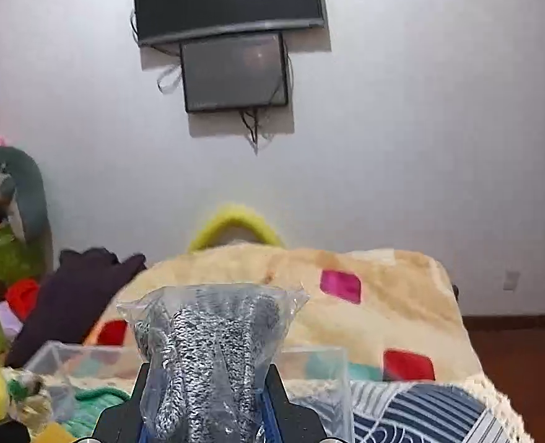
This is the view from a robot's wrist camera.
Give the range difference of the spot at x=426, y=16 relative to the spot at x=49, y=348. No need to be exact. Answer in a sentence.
Depth-wise, the spot at x=426, y=16 exceeds the spot at x=49, y=348 by 1.0m.

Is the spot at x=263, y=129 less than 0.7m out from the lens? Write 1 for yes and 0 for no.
0

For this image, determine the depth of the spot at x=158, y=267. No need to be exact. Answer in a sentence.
The distance between the camera and the spot at x=158, y=267 comes out to 0.8m.

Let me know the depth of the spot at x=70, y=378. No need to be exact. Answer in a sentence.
The depth at the spot at x=70, y=378 is 0.3m.

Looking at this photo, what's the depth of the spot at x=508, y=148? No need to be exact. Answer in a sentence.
The estimated depth of the spot at x=508, y=148 from the camera is 1.4m.

